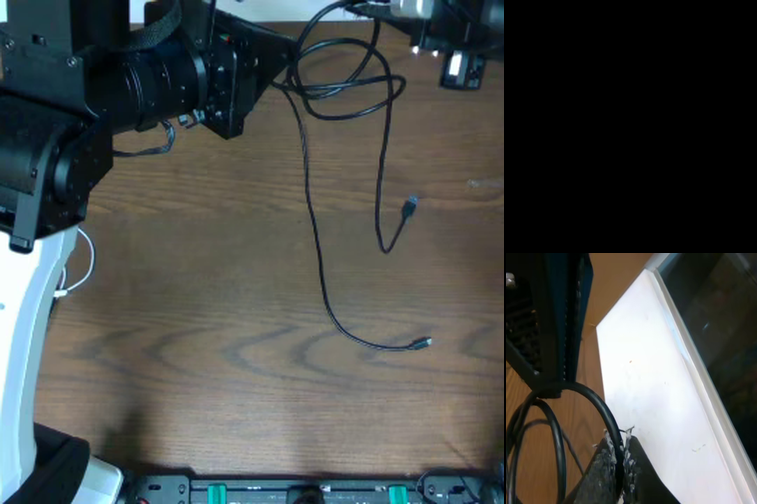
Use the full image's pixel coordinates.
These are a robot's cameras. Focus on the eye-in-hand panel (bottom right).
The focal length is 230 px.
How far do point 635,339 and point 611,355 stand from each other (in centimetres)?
14.6

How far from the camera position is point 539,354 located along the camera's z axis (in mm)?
122

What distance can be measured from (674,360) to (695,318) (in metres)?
0.280

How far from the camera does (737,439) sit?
50.4cm

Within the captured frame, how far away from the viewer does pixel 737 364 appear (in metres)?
1.610

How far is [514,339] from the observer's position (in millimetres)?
120

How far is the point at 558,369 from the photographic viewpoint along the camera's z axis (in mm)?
123

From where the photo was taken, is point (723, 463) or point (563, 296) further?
point (723, 463)

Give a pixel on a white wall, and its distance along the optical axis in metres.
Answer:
[674, 393], 0.617 metres

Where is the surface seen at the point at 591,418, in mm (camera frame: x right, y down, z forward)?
(-137, 136, 765)

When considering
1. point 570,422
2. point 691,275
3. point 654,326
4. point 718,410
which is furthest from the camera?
point 691,275

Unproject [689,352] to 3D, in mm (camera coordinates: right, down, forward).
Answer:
(158, -71, 639)

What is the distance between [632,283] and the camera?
37.21 inches

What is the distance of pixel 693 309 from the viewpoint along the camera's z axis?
2.740 feet

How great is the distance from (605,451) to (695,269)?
91.0cm

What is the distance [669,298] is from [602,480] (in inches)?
32.25

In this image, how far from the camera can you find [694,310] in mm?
842

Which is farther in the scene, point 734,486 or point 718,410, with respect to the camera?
point 718,410
